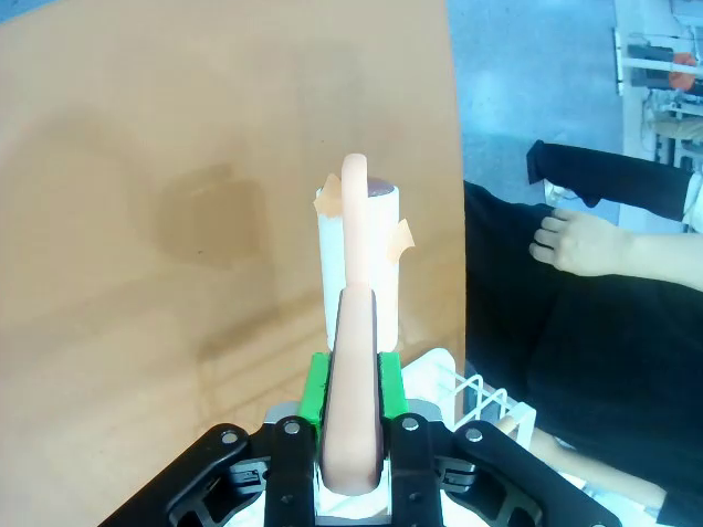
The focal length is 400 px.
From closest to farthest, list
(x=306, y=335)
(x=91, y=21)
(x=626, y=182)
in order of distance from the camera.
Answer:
(x=91, y=21), (x=306, y=335), (x=626, y=182)

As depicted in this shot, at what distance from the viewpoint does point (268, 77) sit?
0.823ft

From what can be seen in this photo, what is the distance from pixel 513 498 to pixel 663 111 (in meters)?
4.159

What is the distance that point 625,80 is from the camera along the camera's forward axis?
7.314 feet

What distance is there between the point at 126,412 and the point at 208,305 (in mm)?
110

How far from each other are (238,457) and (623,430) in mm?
599

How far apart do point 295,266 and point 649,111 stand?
12.376ft

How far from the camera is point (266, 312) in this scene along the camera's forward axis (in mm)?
306

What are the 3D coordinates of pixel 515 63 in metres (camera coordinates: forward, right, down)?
(1.579, 0.753, -0.920)

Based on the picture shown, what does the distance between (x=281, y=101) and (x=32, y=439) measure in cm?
31.9

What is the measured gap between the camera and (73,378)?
0.753 feet

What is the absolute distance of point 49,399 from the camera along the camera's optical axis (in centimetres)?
22.0

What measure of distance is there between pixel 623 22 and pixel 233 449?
10.870 feet

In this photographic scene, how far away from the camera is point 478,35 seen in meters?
1.423

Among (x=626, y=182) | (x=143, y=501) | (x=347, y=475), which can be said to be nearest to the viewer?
(x=143, y=501)

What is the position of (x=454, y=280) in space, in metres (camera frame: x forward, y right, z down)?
(0.422, 0.111, 0.018)

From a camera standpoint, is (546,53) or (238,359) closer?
(238,359)

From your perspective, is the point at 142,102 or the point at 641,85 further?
the point at 641,85

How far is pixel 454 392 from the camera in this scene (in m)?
0.472

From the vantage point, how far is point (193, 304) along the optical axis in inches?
10.65

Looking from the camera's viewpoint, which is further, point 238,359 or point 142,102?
point 238,359

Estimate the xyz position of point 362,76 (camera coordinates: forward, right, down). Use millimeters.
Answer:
(290, 8, -145)

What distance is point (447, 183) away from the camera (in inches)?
14.71
